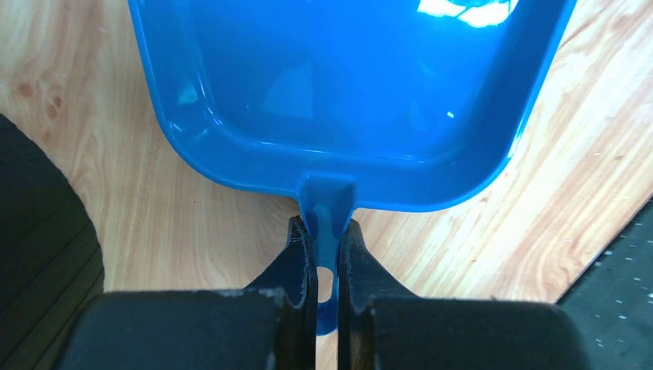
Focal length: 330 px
* **camera-to-point column 456, row 185 distance (centimeters):** 11.8
* **dist point column 430, row 201 to point column 302, row 63 (centimeters):** 6.9
* **point column 20, row 89 observed depth (centimeters):** 12.8
* **shallower of point column 430, row 201 and point column 242, row 196:** point column 430, row 201
